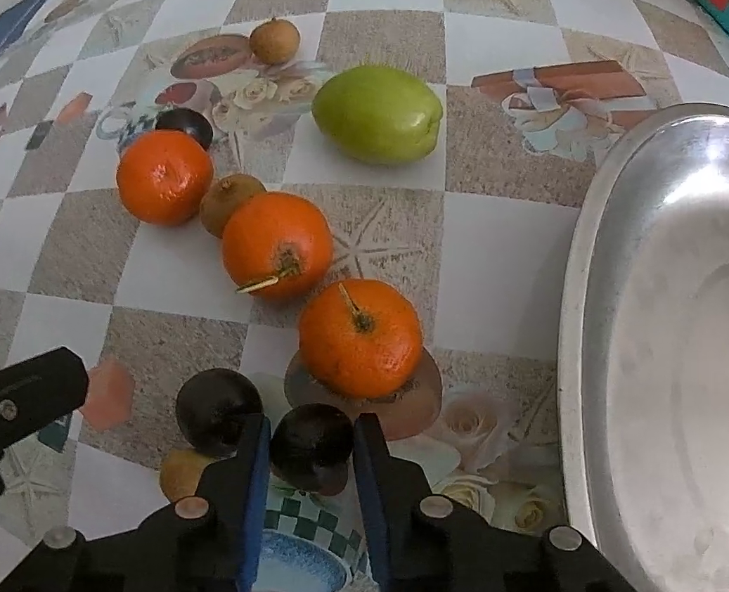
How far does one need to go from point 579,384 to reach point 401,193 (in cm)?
9.8

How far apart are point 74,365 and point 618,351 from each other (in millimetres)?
176

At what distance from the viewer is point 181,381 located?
0.490 ft

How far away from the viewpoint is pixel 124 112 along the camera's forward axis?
0.208m

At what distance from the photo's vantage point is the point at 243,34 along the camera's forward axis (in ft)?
0.706

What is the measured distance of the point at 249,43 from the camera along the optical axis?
193mm

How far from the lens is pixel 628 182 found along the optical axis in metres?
0.128

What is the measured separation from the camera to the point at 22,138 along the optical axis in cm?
22.2

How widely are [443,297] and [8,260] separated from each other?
233 mm

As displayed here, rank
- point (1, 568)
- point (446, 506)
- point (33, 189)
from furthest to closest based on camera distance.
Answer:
1. point (33, 189)
2. point (1, 568)
3. point (446, 506)

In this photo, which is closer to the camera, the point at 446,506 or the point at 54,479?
the point at 446,506

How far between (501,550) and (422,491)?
23 mm

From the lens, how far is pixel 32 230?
0.620ft

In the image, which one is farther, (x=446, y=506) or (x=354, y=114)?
(x=354, y=114)

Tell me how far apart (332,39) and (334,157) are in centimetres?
8.4

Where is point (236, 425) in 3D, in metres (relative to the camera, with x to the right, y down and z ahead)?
(-0.038, 0.040, 0.123)

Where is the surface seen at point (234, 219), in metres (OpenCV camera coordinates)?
(-0.042, -0.025, 0.134)

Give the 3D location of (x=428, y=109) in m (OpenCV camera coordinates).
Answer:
(0.024, -0.067, 0.144)

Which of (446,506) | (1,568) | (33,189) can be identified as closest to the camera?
(446,506)

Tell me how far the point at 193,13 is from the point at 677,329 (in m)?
0.326

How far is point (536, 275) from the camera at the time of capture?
0.487 ft

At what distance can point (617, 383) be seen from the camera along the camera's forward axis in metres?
0.129

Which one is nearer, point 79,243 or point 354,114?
point 354,114
